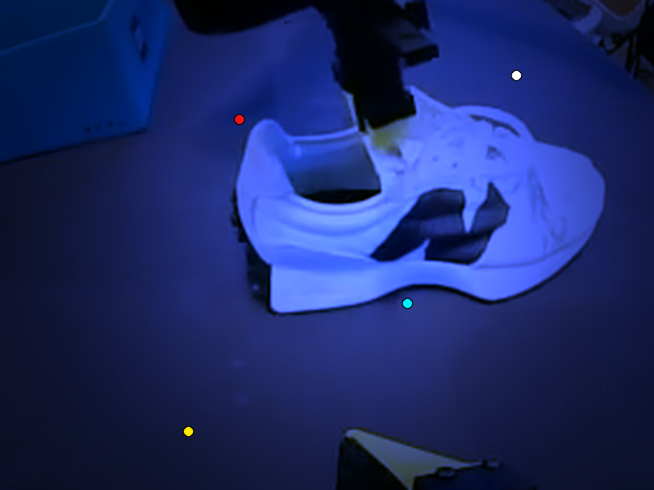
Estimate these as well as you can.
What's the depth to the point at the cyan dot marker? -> 34.2 cm
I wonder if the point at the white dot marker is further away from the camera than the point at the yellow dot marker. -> yes
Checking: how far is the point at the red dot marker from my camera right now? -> 50.4 cm
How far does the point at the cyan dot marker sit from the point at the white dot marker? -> 36.7 cm
